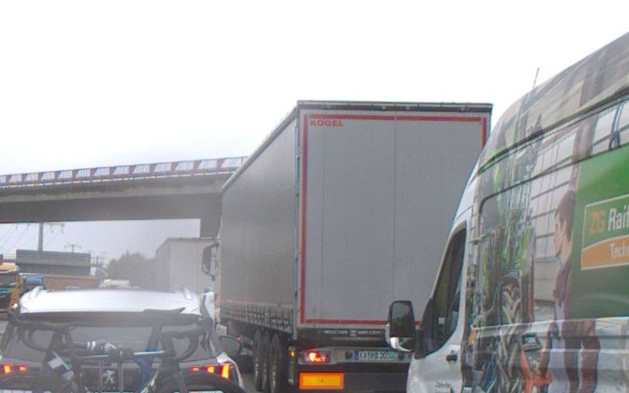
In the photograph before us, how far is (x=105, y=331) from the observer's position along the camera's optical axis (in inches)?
273

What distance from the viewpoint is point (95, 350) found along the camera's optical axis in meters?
6.96

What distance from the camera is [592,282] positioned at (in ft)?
20.4

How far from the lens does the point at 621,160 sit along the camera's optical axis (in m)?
6.00

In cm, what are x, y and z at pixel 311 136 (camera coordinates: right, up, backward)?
(-4, 73, -1680)

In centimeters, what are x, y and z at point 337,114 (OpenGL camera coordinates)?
(28, 100, -1701)

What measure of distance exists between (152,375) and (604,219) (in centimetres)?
258

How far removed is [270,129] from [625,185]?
11.1m

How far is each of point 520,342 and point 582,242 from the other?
3.31ft

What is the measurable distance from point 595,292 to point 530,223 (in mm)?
1084

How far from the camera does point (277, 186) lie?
55.6 ft

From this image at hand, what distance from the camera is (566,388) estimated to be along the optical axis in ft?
21.1

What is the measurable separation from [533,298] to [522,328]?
0.18 m

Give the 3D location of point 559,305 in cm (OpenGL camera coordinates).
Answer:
(119, -51, -652)

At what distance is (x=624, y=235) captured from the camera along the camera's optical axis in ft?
19.3

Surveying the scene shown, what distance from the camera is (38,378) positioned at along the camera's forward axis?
22.3 ft

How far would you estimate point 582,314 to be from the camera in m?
6.24
